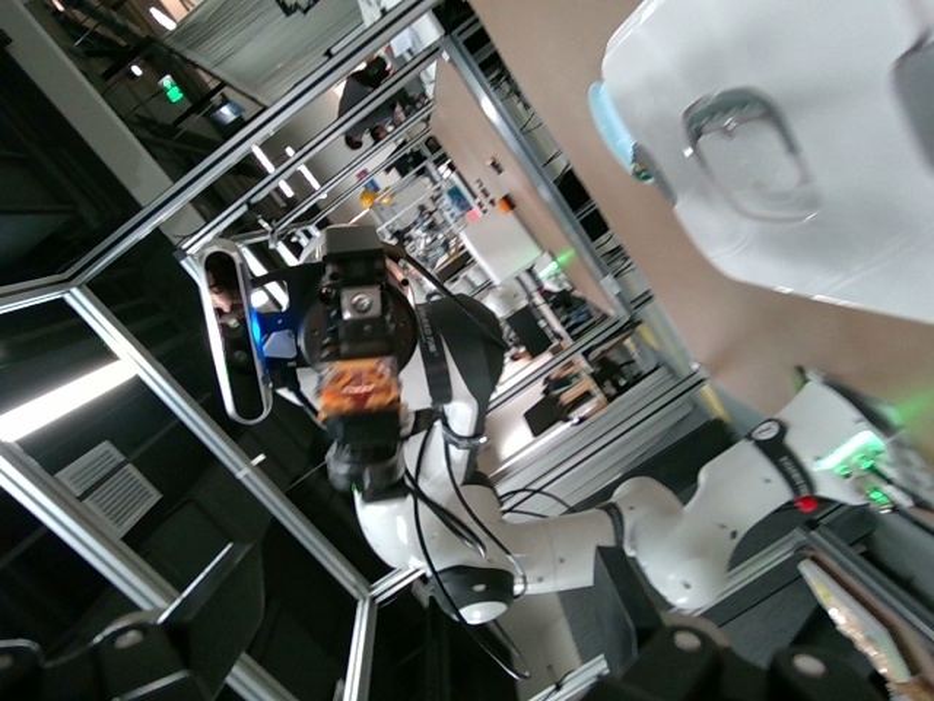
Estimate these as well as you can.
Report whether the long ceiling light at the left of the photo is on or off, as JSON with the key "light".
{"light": "on"}

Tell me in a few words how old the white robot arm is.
Can't tell from the photo.

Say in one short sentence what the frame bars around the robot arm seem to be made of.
The frame bars seem to be made of silvery metal, probably aluminium.

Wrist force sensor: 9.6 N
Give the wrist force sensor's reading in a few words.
9.6 N

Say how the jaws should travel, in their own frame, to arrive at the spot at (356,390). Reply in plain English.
5.5 cm left, 1.8 cm up and 17.4 cm forward, relative to the hand.

